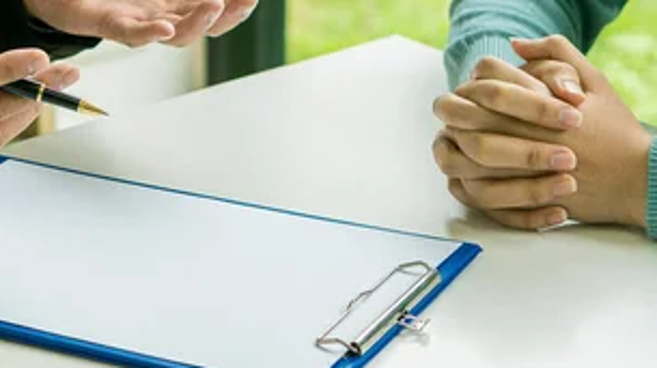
Compute the depth of the blue clipboard at (113, 351) in camera coordinates. Report lengths in m. Digits only.
Answer: 1.119
